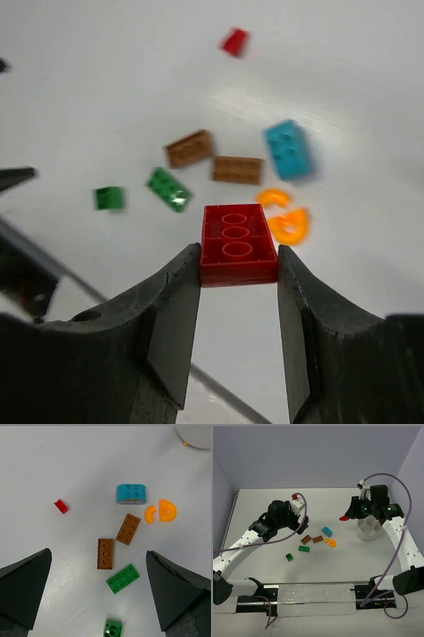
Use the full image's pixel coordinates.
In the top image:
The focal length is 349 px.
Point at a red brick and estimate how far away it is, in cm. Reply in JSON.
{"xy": [238, 231], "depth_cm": 16.9}
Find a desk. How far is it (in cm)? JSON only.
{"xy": [404, 89], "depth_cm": 35.3}
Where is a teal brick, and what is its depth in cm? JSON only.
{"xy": [286, 148], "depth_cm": 36.5}
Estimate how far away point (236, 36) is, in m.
0.418
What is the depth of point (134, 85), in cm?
48.9
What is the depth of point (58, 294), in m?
0.557
